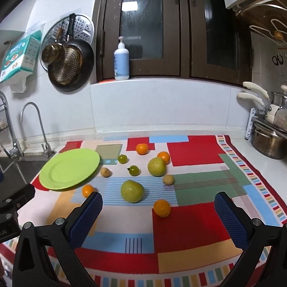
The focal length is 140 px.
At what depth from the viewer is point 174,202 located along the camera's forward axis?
0.885 feet

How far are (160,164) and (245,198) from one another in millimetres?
238

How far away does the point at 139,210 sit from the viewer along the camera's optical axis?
10.11 inches

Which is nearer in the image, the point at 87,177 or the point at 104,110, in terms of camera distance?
the point at 87,177

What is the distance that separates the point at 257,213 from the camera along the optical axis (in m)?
0.191

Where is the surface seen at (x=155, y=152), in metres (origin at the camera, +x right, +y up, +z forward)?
(0.042, -0.033, 0.470)

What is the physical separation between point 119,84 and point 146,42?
23.4cm

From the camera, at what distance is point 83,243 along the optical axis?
18.2 cm

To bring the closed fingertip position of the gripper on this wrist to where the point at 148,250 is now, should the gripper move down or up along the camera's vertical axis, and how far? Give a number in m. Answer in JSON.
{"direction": "down", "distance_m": 0.132}

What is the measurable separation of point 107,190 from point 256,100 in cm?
64.9

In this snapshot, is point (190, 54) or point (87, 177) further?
point (190, 54)

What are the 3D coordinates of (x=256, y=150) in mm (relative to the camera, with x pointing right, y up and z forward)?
(489, -23, 445)

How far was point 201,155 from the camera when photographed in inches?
17.07

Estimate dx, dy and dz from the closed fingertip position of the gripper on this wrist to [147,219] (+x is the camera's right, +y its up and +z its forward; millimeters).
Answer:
(-10, -102, 109)

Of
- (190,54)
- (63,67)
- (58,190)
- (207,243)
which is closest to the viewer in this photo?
(207,243)

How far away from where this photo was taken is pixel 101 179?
353 millimetres

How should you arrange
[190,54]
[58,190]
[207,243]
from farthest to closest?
[190,54]
[58,190]
[207,243]

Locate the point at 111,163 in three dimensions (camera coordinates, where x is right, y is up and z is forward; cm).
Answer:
(-10.2, -6.3, 42.0)

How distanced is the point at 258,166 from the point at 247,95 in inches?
12.00

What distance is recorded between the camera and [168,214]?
227 mm

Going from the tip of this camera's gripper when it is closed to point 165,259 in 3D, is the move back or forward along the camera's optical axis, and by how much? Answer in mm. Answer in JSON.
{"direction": "forward", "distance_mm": 31}

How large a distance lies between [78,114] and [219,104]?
24.10 inches

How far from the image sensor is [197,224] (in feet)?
0.691

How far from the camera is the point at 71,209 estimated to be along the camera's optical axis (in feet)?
0.836

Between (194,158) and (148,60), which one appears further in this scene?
(148,60)

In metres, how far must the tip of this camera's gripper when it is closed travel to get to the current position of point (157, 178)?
0.227

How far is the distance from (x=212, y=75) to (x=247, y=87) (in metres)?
0.172
